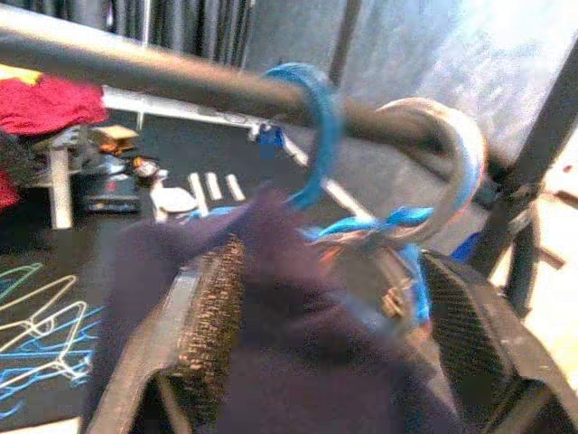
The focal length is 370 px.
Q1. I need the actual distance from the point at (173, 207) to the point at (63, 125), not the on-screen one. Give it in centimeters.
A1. 56.8 cm

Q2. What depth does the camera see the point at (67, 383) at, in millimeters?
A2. 863 mm

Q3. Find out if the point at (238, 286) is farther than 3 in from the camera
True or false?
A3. True

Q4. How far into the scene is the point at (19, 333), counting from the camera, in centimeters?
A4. 93.8 cm

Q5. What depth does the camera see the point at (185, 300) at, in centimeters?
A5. 7.8 cm

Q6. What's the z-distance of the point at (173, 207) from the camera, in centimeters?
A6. 159.4 cm

